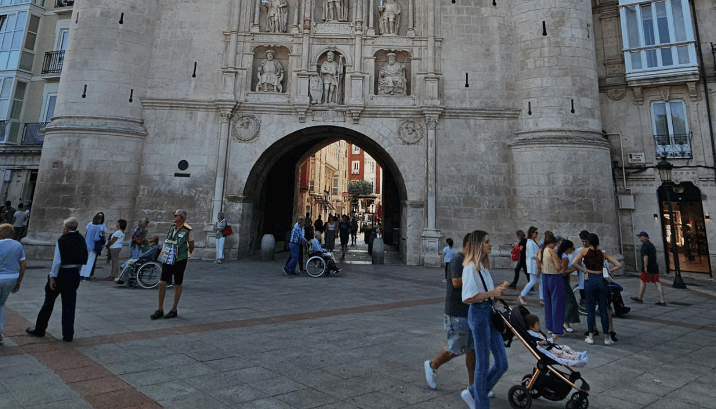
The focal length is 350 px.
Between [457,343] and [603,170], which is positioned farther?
[603,170]

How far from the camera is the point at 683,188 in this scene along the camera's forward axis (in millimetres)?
15180

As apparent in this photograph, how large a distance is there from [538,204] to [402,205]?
5.73m

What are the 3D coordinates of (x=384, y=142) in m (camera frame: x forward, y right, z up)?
(15.47, 1.19, 2.74)

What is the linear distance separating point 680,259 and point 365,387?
18.3 m

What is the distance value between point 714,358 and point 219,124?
53.0 ft

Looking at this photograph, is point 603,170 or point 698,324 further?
point 603,170

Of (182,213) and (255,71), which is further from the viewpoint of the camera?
(255,71)

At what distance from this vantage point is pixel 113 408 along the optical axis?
10.5 feet

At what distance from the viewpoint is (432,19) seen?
15.9 m

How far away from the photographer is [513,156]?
15164mm

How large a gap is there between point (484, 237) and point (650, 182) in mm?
16911

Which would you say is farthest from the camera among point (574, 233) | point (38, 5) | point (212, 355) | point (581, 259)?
point (38, 5)

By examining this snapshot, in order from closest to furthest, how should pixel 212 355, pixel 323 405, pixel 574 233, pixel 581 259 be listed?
pixel 323 405 → pixel 212 355 → pixel 581 259 → pixel 574 233

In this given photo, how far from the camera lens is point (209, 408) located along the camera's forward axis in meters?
3.27

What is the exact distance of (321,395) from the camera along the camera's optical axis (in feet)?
11.7

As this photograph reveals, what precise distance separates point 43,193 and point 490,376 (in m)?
17.2

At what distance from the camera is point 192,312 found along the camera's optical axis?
22.0ft

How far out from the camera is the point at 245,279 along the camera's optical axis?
10664mm

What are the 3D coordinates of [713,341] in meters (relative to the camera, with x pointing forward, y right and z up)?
(5.89, 5.96, -2.30)

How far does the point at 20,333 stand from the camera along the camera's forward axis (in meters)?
5.14

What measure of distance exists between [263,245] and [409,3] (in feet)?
42.0

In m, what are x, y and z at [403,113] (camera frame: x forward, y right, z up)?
(15.48, 2.01, 3.99)
